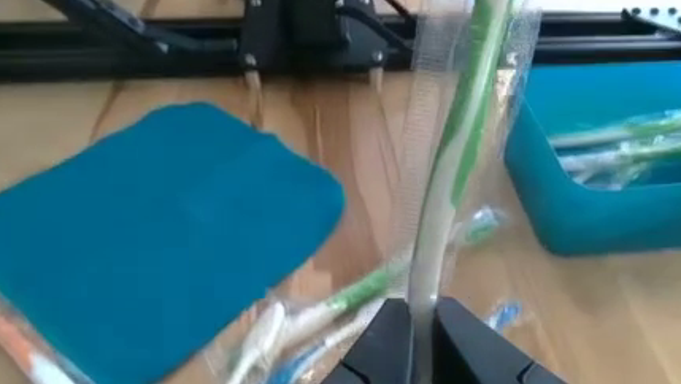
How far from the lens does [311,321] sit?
0.275 meters

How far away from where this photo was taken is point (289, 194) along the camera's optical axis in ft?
1.185

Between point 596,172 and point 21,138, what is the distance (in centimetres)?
41.7

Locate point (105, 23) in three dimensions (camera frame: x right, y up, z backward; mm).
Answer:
(-187, 135, -436)

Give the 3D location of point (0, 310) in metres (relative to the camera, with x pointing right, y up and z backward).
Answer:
(-0.188, -0.066, -0.294)

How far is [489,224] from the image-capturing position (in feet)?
1.106

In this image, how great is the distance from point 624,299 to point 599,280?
0.060ft

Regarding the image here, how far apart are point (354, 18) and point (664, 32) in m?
0.307

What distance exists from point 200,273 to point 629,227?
0.261m

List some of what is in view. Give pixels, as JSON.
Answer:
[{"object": "clear-wrapped green toothbrush", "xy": [470, 94]}]

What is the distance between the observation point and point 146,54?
0.456m

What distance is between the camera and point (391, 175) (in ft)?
1.233

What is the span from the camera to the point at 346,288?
295 mm

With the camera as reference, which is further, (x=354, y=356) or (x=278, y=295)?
(x=278, y=295)

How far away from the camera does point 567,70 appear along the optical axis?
0.357m

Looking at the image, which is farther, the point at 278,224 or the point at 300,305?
the point at 278,224

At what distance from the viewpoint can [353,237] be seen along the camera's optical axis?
334 mm

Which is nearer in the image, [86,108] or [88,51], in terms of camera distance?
[86,108]
